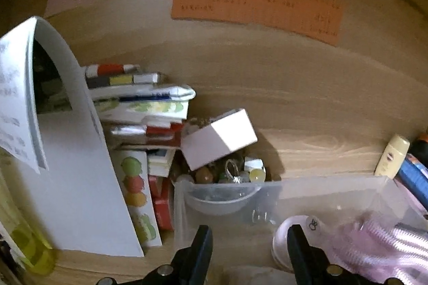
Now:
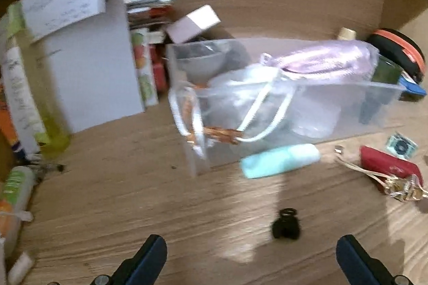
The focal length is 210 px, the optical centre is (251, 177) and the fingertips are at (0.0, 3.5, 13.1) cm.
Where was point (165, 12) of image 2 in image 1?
[172, 131]
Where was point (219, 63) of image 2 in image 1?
[243, 204]
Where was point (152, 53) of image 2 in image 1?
[152, 187]
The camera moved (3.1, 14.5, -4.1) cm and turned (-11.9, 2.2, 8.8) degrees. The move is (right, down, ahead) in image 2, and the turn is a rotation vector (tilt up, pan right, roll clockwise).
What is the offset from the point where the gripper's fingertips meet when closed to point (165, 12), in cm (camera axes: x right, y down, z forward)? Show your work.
Same point in image 1: (172, 131)
Lens distortion: too large to triangulate
Depth ≈ 17.6 cm
Right of the camera ≈ -10.2 cm
Down from the camera ≈ -19.7 cm
Offset = (right, down, depth) − fingertips = (-10.2, -19.7, 17.6) − (0.0, 3.5, 13.1) = (-10.2, -23.2, 4.5) cm
Between the fingers? no
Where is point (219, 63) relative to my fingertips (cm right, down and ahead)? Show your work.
Same point in image 1: (243, 204)
Lens distortion: too large to triangulate
Depth ≈ 25.6 cm
Right of the camera ≈ -4.4 cm
Down from the camera ≈ -15.8 cm
Offset = (right, down, depth) − fingertips = (-4.4, -15.8, 25.6) − (0.0, 3.5, 13.1) = (-4.4, -19.3, 12.5) cm
Between the fingers? no
